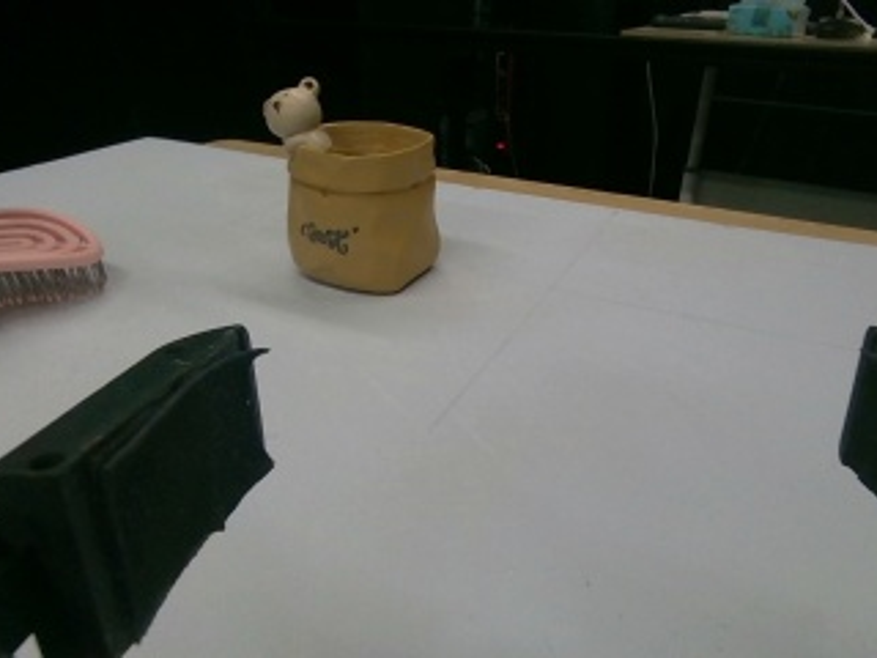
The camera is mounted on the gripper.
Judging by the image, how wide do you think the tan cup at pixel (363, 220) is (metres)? 0.076 metres
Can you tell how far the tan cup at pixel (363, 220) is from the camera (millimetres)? 303 millimetres
